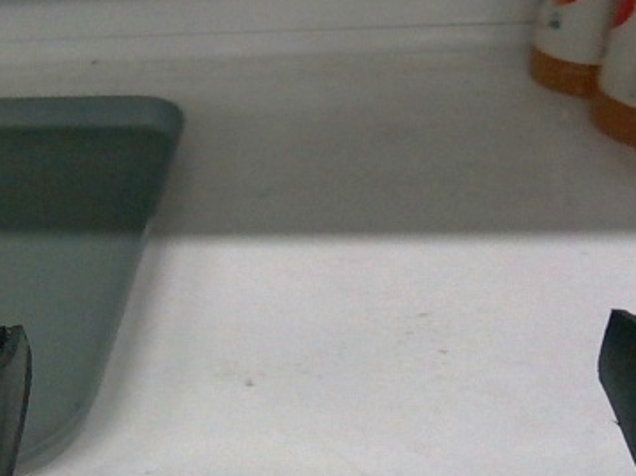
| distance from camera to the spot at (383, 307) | 0.298 meters. |
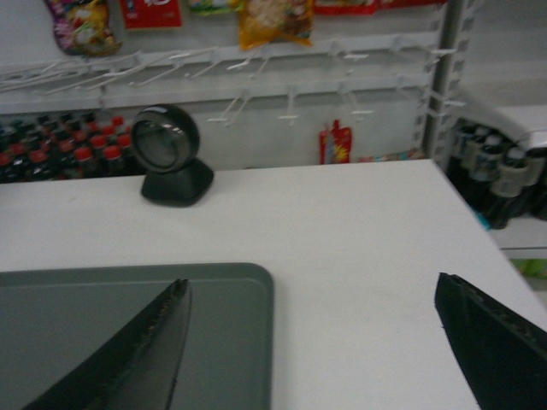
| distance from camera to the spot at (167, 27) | 0.818 meters. |
